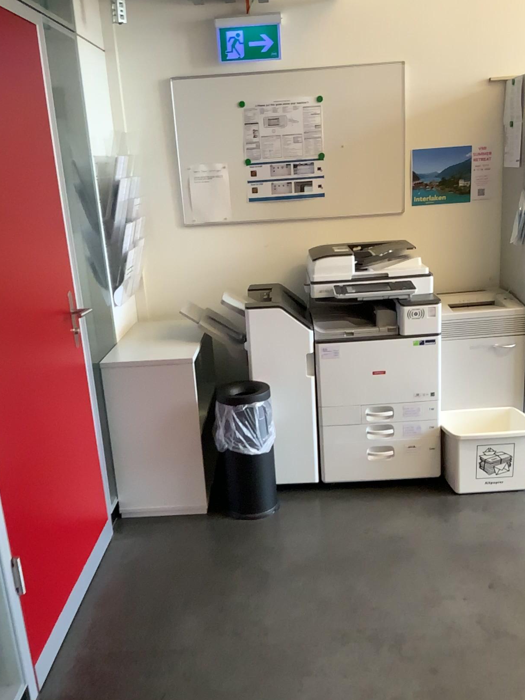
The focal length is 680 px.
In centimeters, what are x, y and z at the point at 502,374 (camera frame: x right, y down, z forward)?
(121, 13, 343)

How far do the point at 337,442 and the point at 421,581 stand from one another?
2.85 ft

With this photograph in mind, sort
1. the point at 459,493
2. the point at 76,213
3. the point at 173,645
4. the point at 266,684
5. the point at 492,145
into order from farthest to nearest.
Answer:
the point at 492,145, the point at 459,493, the point at 76,213, the point at 173,645, the point at 266,684

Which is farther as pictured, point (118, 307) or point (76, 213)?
point (118, 307)

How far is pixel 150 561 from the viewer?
2.86 meters

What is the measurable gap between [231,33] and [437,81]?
3.53ft

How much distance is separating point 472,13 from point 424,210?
979 mm

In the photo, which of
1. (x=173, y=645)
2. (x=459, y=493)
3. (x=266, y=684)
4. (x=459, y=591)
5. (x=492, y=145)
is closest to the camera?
(x=266, y=684)

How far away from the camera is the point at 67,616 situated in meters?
2.49

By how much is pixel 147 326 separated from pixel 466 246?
179 centimetres

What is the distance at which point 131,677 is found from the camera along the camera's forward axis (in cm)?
220

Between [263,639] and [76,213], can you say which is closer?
[263,639]

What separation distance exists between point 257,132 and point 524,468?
7.07 ft

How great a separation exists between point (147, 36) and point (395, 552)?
2762 millimetres

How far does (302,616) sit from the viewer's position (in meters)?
2.45

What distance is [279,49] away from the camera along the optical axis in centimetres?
349

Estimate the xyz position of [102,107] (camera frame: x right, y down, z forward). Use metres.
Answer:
(-0.81, -1.23, 3.49)

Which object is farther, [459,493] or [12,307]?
[459,493]

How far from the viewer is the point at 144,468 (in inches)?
125

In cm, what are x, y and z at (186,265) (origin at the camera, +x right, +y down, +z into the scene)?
(-42, -47, 381)

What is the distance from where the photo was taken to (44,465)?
92.9 inches

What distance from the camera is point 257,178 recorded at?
3661 millimetres

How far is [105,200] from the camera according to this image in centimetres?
351
